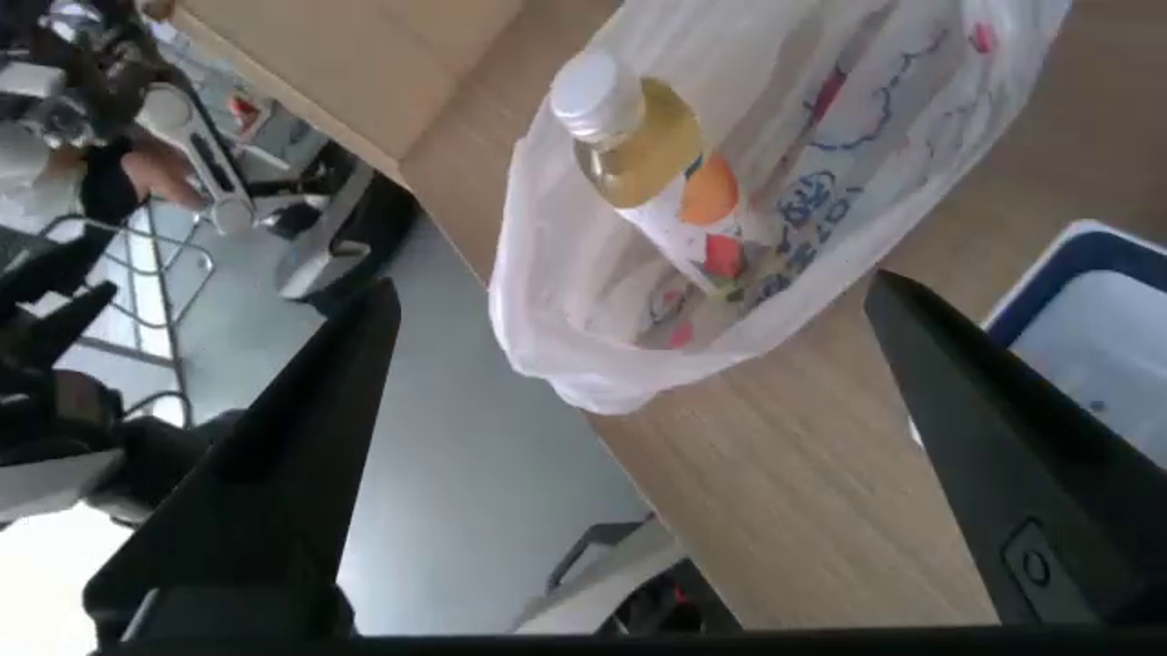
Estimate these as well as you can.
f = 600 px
<question>For a two-finger grasp, how wide is the white cap @ [597, 97]? Use cm. Tell me briefly.</question>
<answer>3.9 centimetres</answer>
<question>What's farther from the viewpoint: the white cap @ [597, 97] or the bag @ [857, 97]? Tell me briefly.</question>
<answer>The bag is farther.</answer>
<question>Looking at this photo, what's the depth of the pale liquid @ [629, 164]? Use cm. Tell me briefly.</question>
<answer>Maybe 27.9 centimetres.</answer>
